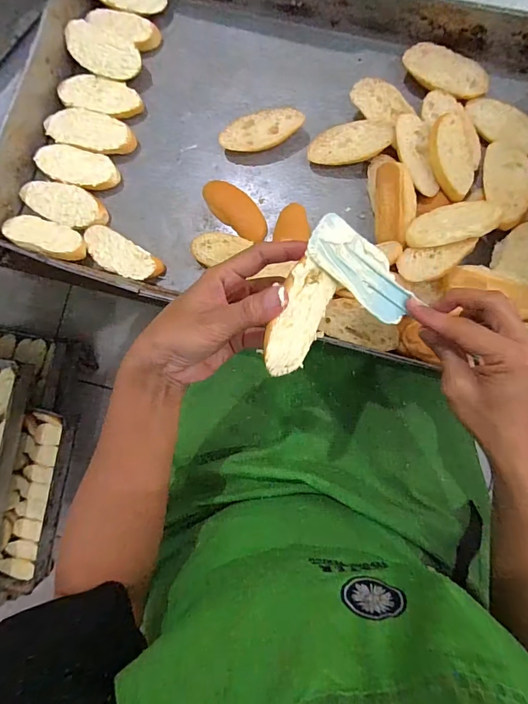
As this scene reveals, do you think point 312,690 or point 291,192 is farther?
point 291,192

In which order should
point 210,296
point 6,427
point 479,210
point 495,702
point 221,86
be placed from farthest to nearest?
point 6,427, point 221,86, point 479,210, point 210,296, point 495,702

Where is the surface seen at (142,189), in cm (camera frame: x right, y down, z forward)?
(-13.9, -19.2, 45.9)

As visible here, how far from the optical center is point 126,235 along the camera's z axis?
0.45 metres

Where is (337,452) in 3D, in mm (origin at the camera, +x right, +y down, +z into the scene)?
(82, 108, 438)

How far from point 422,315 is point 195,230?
28.5cm

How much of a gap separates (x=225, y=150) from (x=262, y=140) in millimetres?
48

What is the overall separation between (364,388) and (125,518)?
0.27 meters

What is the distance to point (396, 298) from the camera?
0.28 metres

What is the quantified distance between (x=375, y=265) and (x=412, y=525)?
0.25 metres

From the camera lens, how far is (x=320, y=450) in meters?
0.44

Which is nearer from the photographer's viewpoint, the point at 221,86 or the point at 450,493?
the point at 450,493

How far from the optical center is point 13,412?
2.805 ft

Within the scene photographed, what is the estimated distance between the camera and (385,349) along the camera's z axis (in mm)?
376

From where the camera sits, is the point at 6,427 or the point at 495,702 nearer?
the point at 495,702

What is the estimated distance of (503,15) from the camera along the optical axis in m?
0.36

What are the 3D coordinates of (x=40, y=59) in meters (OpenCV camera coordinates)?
(-0.245, -0.327, 0.433)

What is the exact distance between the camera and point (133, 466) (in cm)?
30.3

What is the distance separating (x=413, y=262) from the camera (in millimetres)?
352

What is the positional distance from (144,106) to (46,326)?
0.83 meters

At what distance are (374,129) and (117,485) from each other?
0.41 m

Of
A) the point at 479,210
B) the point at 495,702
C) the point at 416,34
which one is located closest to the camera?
the point at 495,702

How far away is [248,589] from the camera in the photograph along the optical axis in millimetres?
254
